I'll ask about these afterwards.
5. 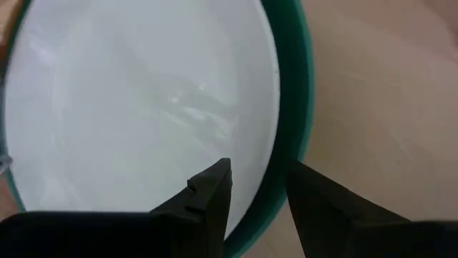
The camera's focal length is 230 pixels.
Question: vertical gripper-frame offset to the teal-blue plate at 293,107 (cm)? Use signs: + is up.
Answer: 2.5

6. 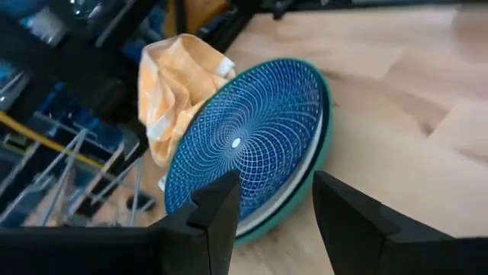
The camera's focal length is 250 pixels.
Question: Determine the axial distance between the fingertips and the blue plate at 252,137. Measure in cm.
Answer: 17.7

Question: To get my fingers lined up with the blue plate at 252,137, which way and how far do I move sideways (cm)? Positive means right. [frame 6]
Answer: -0.4

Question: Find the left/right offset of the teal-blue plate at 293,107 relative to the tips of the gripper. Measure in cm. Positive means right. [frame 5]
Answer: 2.3

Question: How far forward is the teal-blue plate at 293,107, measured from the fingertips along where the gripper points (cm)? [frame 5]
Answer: 2.5

